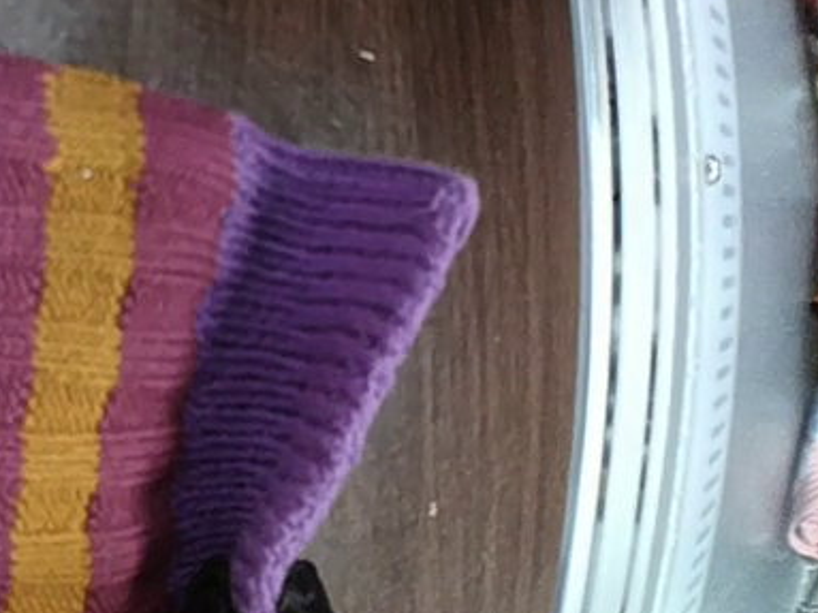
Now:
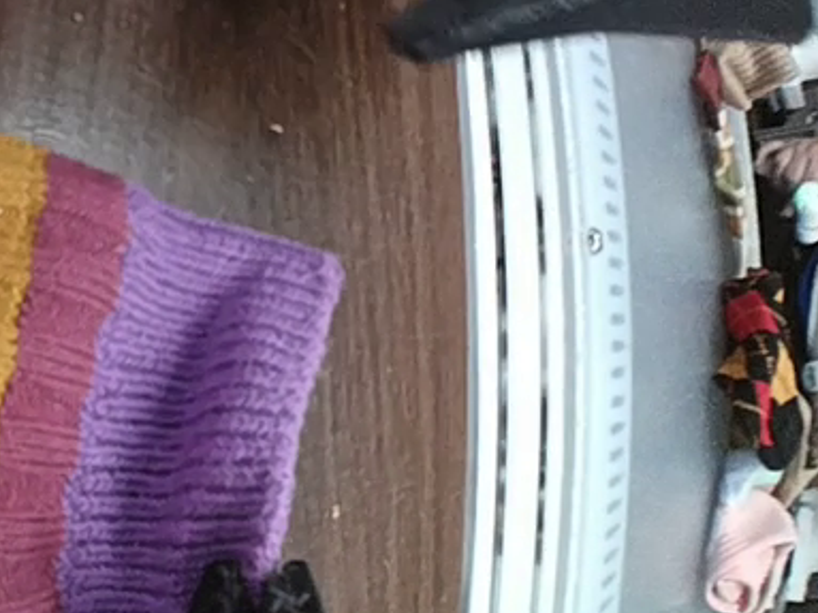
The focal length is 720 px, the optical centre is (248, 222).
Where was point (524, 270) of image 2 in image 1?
[639, 204]
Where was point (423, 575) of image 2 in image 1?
[522, 560]
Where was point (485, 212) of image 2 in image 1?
[601, 141]
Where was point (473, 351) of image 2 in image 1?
[585, 302]
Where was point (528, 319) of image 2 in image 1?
[642, 258]
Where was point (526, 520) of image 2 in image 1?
[629, 479]
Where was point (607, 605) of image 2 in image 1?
[698, 559]
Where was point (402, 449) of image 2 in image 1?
[508, 427]
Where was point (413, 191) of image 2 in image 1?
[525, 122]
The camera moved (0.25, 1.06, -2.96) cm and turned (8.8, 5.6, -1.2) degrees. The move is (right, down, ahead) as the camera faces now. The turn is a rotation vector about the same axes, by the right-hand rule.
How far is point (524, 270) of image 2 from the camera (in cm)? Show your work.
Same point in image 1: (639, 204)
Lens distortion: too large to triangulate
Estimated depth ~ 21.9 cm
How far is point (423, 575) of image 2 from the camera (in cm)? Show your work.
Same point in image 1: (522, 560)
Lens distortion: too large to triangulate
Estimated depth ~ 17.0 cm
